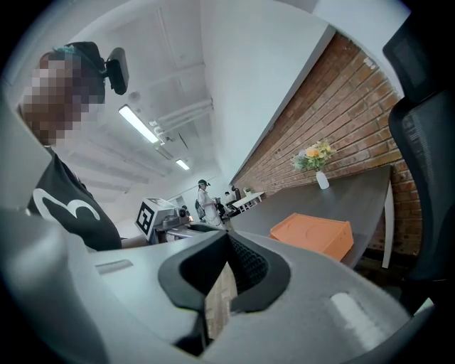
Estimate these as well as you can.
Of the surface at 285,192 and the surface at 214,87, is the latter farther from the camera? Yes
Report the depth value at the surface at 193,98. ~1.87 metres
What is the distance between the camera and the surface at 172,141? ~2.34 metres
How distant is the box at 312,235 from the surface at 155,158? ~4.43 metres
